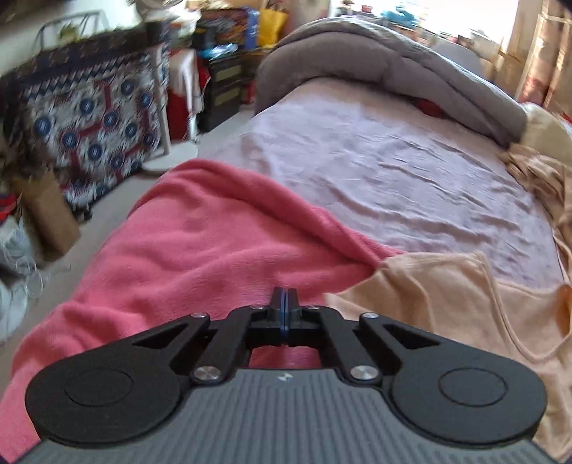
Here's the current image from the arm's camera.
Work out which of the pink towel at (200, 250) and the patterned cloth at (89, 118) is closer to the camera.
the pink towel
Which would the camera see as farther away: the grey duvet at (375, 71) or the lavender sheet at (375, 161)?
the grey duvet
What's the depth of pixel (152, 198) in this frame? Round it. Write numbers in words.
twenty-two centimetres
i need the depth for pixel (400, 276)
Round it. Write numbers in words.
seventeen centimetres
depth of pixel (74, 274) relative to pixel (401, 357), how much more
Round it. Write numbers in words.
sixty-seven centimetres
what depth is pixel (404, 82) at
Round it. Write numbers in words.
fifty-six centimetres
I'd like the distance from the camera to pixel (64, 232). Round it. Write numbers in words.
seventy-six centimetres
